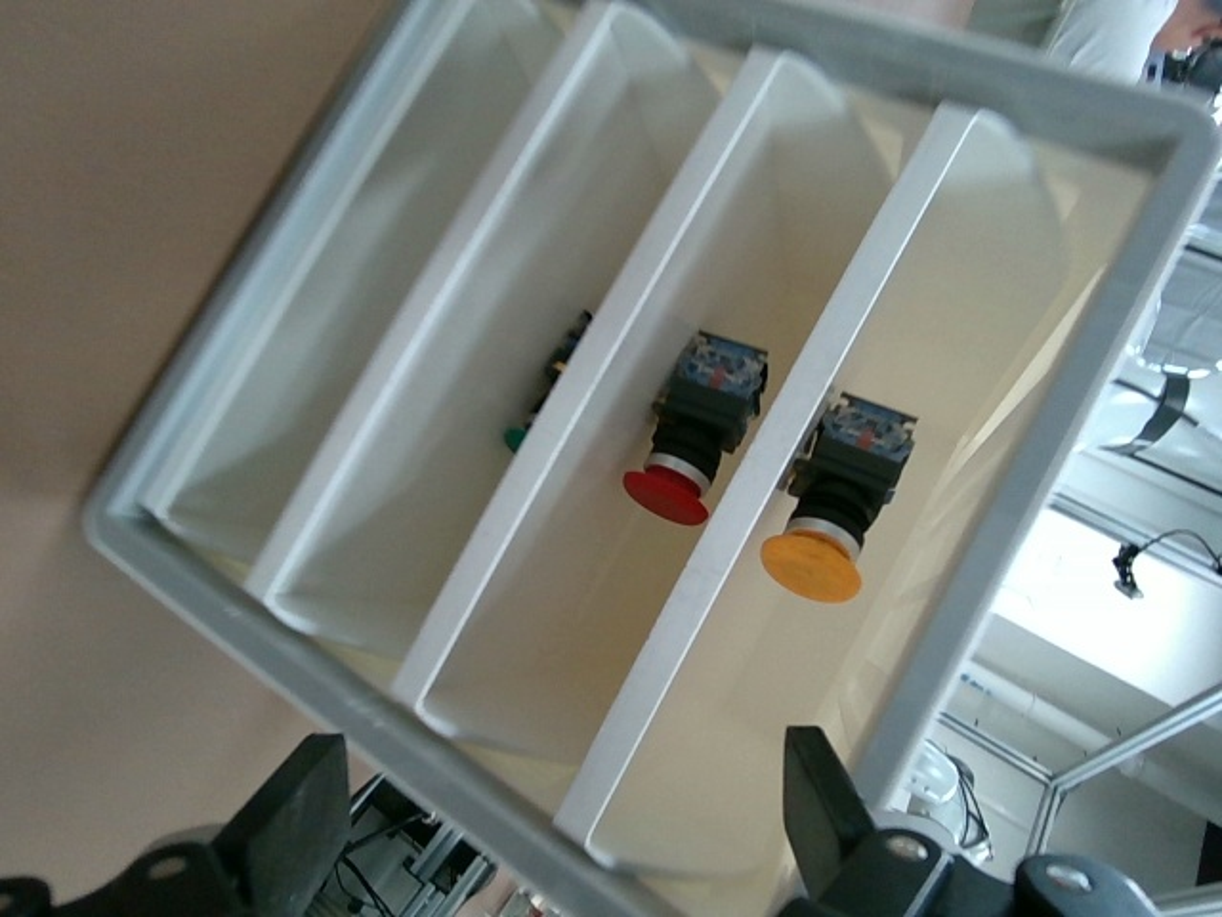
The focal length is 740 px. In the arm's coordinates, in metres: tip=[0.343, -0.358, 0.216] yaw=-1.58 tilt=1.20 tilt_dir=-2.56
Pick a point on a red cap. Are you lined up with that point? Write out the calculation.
Red cap: at (667, 495)
Spot straight below the gripper: (10, 339)
Offset right in the picture: about 0.114 m
Offset up in the picture: about -0.083 m
Picture right, in the arm's axes = (cos(yaw), sin(yaw)) = (cos(-1.58), sin(-1.58)) = (-0.009, -1.000)
Picture up, in the arm's axes = (-sin(yaw), cos(yaw)) = (1.000, -0.009)
Move = offset right * picture right + offset up * picture up = 0.114 * (-0.009, -1.000) + (-0.083) * (1.000, -0.009) = (-0.084, -0.113) m
New position = tip + move = (0.343, -0.358) + (-0.084, -0.113) = (0.259, -0.471) m
Length of the move = sqrt((-0.084)^2 + (-0.113)^2) = 0.141 m
Lined up (within 0.02 m)? 0.141 >= 0.02, so no
